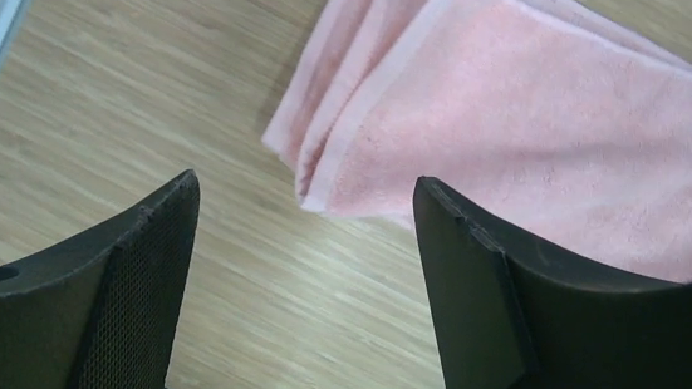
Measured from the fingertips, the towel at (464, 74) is 21 centimeters away.
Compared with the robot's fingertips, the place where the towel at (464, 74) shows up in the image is higher.
